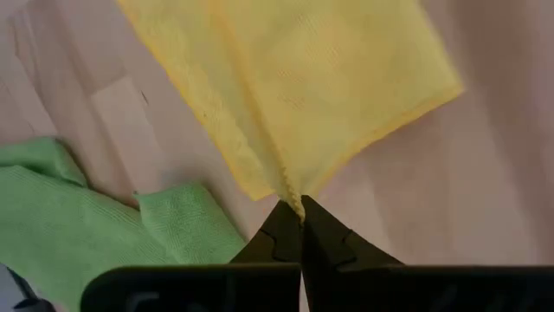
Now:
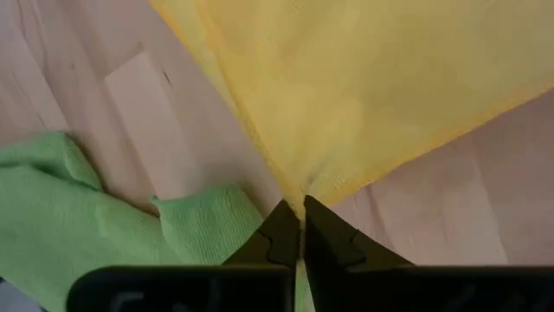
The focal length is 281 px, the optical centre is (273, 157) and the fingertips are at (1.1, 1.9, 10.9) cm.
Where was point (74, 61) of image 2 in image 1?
[65, 80]
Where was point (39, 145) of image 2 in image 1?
[30, 148]
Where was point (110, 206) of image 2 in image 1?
[96, 201]
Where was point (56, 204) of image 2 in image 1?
[48, 199]
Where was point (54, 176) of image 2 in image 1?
[44, 175]
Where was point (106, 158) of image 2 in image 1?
[92, 160]
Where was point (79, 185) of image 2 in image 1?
[67, 182]
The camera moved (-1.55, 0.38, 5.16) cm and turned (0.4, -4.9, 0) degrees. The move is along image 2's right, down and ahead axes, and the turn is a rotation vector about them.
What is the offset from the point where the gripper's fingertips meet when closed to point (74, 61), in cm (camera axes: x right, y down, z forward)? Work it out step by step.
Match in image 1: (65, 80)
Lens distortion: small
Without the rotation = (65, 80) rotated by (-0.4, 4.9, 0) degrees = (100, 86)
Disparity in x = 100 - 74 = 26 px
Pixels from centre = 100 - 273 = -173 px
Depth = (focal length * move right - pixels from centre * move ahead) / disparity = (281 * (-1.55) - (-173) * 5.16) / 26 = (-435.55 - (-892.68)) / 26 = 457.13 / 26 = 17.6 cm
Right of the camera ≈ -12.7 cm
Down from the camera ≈ -6.1 cm
Offset = (right, down, depth) - fingertips = (-12.7, -6.1, 17.6) - (1.1, 1.9, 10.9) = (-13.8, -8.0, 6.7) cm
Would closing now pinch that exact spot? no
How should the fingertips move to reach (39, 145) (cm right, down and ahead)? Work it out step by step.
Match in image 1: (30, 148)
Lens distortion: small
Without the rotation = (30, 148) rotated by (-0.4, 4.9, 0) degrees = (69, 150)
Disparity in x = 69 - 39 = 30 px
Pixels from centre = 69 - 273 = -204 px
Depth = (focal length * move right - pixels from centre * move ahead) / disparity = (281 * (-1.55) - (-204) * 5.16) / 30 = (-435.55 - (-1052.64)) / 30 = 617.09 / 30 = 20.6 cm
Right of the camera ≈ -17.5 cm
Down from the camera ≈ -0.9 cm
Offset = (right, down, depth) - fingertips = (-17.5, -0.9, 20.6) - (1.1, 1.9, 10.9) = (-18.6, -2.8, 9.7) cm
Would closing now pinch that exact spot? no
